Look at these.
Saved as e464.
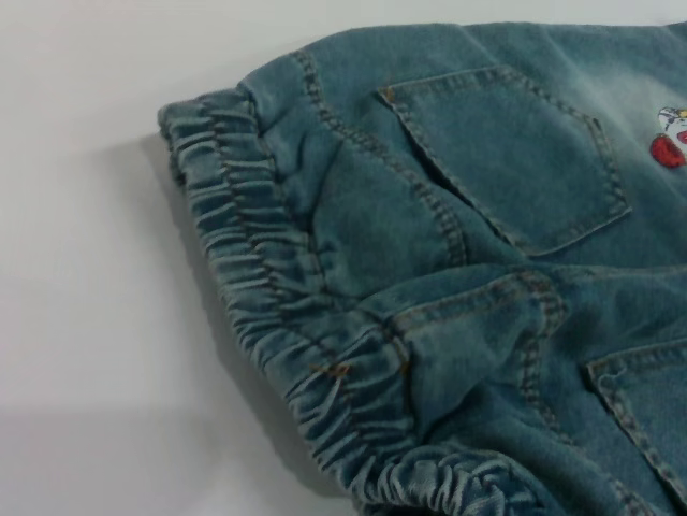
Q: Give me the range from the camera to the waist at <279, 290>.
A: 29.1 centimetres
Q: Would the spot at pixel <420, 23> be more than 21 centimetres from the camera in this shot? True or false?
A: true
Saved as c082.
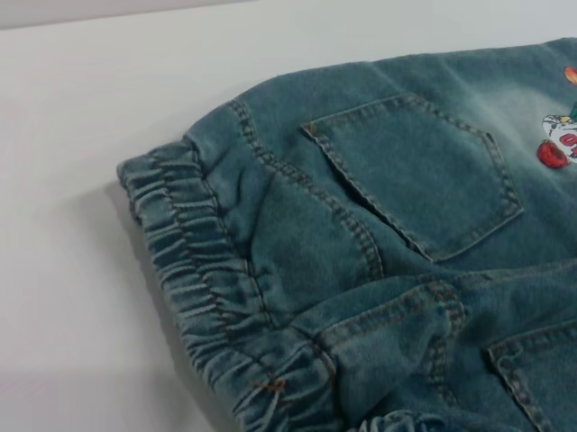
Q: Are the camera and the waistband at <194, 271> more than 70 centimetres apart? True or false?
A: false
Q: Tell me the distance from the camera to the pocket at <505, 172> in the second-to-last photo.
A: 39.3 centimetres
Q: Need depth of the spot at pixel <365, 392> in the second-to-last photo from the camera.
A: 26.4 centimetres
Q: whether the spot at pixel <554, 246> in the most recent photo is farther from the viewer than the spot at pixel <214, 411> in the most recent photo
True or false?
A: true
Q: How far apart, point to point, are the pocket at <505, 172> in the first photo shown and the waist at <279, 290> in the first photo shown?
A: 17.5 centimetres
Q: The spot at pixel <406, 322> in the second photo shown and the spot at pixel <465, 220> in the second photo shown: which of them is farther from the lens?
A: the spot at pixel <465, 220> in the second photo shown
